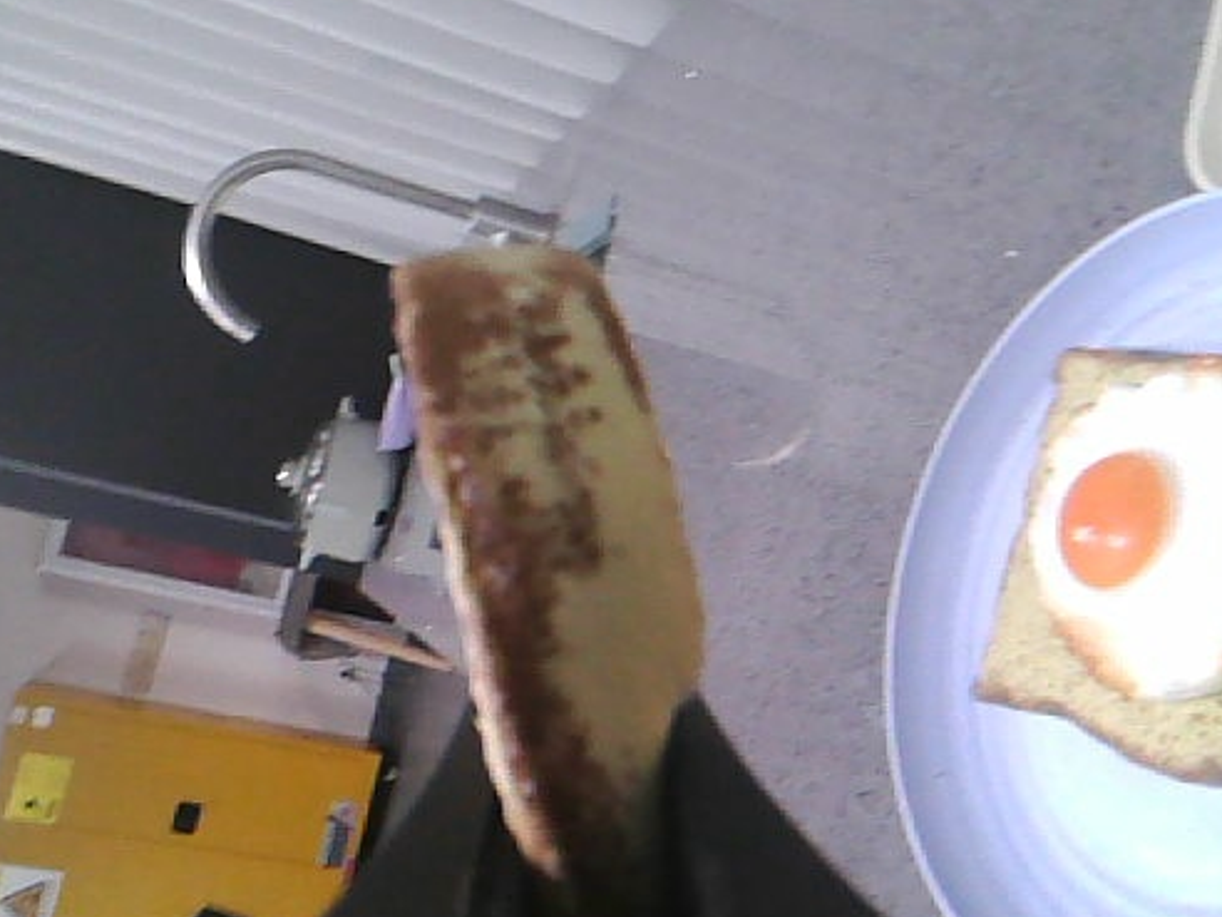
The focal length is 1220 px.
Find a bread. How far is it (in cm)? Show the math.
Location: (540, 451)
Edge pixels: (498, 248), (642, 901)
Span in pixels = √((642 − 498)² + (901 − 248)²) = 669 px
Actual span ≈ 5.2 cm
Depth = focal length × actual span ÷ span in pixels = 1220 × 5.2 ÷ 669 = 9.5 cm
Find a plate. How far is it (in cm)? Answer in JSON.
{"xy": [1153, 910], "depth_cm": 33.3}
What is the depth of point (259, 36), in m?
1.336
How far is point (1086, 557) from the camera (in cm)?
34.2
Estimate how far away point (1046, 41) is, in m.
0.498
